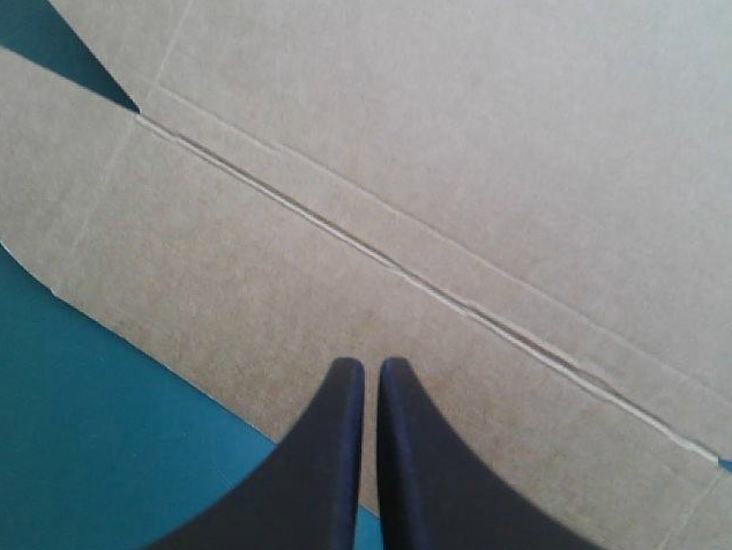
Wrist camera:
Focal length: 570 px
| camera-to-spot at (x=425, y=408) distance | 98 mm. |
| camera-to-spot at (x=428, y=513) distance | 68 mm. |
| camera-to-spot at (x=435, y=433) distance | 90 mm. |
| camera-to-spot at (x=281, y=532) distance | 63 mm. |
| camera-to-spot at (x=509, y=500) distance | 73 mm. |
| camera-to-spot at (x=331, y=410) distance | 95 mm. |
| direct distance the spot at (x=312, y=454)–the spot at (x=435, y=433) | 20 mm. |
